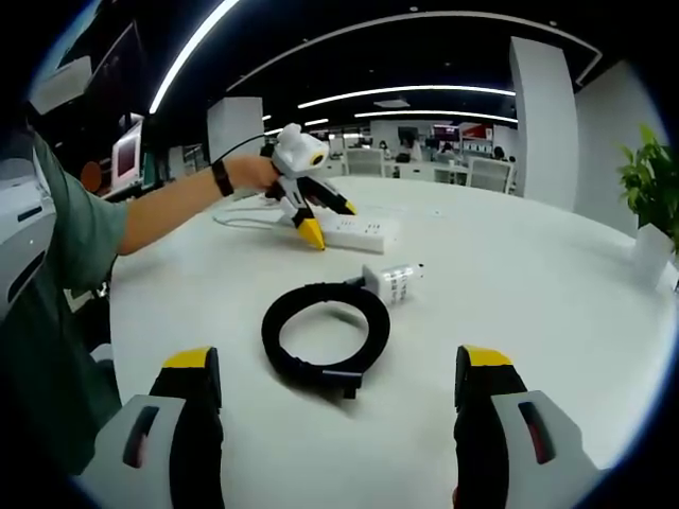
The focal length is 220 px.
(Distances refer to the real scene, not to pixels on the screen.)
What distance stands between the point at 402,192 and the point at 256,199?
522 millimetres

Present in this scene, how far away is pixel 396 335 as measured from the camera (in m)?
0.178

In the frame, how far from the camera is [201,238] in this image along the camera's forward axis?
434mm

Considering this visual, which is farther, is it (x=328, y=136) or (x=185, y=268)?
(x=328, y=136)

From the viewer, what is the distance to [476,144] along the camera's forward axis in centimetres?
409.8

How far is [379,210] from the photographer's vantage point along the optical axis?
0.529 m

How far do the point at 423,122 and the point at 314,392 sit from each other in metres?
5.718

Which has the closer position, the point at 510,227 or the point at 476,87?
the point at 510,227

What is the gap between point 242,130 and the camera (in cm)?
380.0

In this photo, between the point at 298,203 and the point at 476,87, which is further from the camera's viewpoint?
the point at 476,87

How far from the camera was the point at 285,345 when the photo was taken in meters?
0.175

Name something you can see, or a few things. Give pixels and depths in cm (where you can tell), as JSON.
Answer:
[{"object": "strip", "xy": [361, 232], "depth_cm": 32.6}, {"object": "white cord", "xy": [244, 221]}, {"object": "cable coil", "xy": [324, 328]}, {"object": "green sleeve", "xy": [63, 244]}]

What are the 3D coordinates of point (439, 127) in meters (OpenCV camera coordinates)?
(2.315, -2.912, 4.178)

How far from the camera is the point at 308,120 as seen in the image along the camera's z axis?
16.469 ft

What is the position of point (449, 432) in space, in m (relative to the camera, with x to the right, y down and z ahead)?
(0.068, 0.110, 0.093)

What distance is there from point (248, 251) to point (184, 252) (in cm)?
16.0

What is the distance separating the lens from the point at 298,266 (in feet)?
0.978

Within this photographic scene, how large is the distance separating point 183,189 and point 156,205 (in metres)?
0.056
